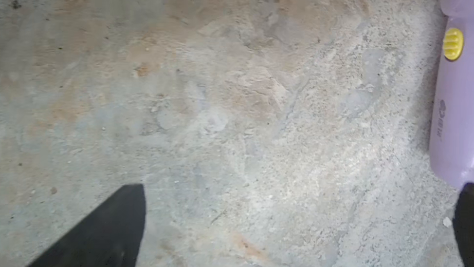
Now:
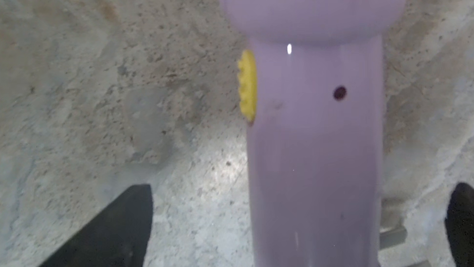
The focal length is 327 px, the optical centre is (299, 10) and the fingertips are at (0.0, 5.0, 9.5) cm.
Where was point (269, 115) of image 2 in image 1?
[472, 52]
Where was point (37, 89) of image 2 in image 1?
[321, 41]
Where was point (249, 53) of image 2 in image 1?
[458, 27]
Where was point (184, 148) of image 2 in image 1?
[387, 85]
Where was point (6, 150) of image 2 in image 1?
[297, 71]
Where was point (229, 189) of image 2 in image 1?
[406, 113]
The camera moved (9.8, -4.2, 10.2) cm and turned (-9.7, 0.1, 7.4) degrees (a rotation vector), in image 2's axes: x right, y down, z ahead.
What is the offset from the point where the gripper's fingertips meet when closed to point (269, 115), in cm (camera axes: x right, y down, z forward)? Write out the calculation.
Same point in image 1: (472, 52)
Lens distortion: small
Without the rotation = (472, 52) rotated by (9.7, -0.1, -7.4) degrees = (471, -26)
Shift in x = 471 - 269 = 202 px
Pixels from centre = 471 - 299 = 172 px
Depth = (focal length * move right - pixels from centre * move ahead) / shift = (327 * 9.8 - 172 * 10.2) / 202 = (3204.6 - 1754.4) / 202 = 1450.2 / 202 = 7.2 cm
Right of the camera ~ -0.6 cm
Down from the camera ~ 2.1 cm
Offset = (right, down, depth) - fingertips = (-0.6, 2.1, 7.2) - (0.0, 5.0, 9.5) = (-0.6, -2.9, -2.3) cm
Would the fingertips close on that exact spot? no
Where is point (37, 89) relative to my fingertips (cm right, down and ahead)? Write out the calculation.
Same point in image 1: (321, 41)
Lens distortion: small
Without the rotation = (321, 41) rotated by (9.7, -0.1, -7.4) degrees = (321, -17)
Shift in x = 321 - 37 = 284 px
Pixels from centre = 321 - 299 = 22 px
Depth = (focal length * move right - pixels from centre * move ahead) / shift = (327 * 9.8 - 22 * 10.2) / 284 = (3204.6 - 224.4) / 284 = 2980.2 / 284 = 10.5 cm
Right of the camera = (x - centre x) * depth / focal length = (37 - 299) * 10.5 / 327 = -8.4 cm
Down from the camera = (y - centre y) * depth / focal length = (89 - 10) * 10.5 / 327 = 2.5 cm
Offset = (right, down, depth) - fingertips = (-8.4, 2.5, 10.5) - (0.0, 5.0, 9.5) = (-8.4, -2.5, 1.0) cm
Would the fingertips close on that exact spot? no
